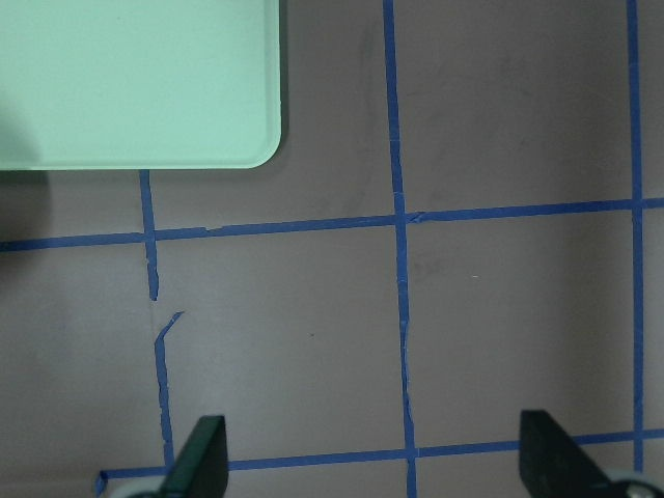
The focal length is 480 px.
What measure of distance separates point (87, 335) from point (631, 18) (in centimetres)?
61.2

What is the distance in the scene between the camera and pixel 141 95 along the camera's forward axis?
45.3 cm

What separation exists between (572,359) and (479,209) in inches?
7.11

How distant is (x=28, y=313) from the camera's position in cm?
47.1

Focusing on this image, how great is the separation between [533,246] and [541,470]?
1.243 ft

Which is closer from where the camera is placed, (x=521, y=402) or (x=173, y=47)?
(x=173, y=47)

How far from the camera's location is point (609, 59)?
0.462 metres

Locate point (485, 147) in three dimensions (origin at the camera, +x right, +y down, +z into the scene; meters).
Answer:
(0.147, -0.100, 0.467)

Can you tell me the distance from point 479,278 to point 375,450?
0.204 m

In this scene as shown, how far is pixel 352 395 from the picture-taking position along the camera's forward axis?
0.485 metres

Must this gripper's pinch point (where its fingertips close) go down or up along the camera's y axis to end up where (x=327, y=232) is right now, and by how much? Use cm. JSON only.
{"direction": "up", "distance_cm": 7.5}

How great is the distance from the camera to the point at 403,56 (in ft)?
1.503

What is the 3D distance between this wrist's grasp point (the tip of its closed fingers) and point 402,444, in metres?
0.362

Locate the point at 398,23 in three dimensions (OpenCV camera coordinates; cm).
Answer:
(6.2, -21.6, 45.6)

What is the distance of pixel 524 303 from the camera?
481 millimetres

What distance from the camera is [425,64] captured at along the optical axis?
1.507ft

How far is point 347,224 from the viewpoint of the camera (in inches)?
18.53

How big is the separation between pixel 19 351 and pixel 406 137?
1.425 ft

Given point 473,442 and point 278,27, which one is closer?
point 278,27

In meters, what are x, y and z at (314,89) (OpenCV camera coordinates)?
(-0.018, -0.154, 0.459)

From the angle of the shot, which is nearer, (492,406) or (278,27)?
(278,27)

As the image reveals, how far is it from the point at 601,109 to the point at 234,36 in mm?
358

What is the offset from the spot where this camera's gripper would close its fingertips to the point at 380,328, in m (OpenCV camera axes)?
(0.034, 0.019, 0.319)

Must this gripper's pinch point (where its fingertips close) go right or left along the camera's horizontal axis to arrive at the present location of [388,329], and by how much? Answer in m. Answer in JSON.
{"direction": "right", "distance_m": 0.043}

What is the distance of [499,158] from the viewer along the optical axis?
0.468m
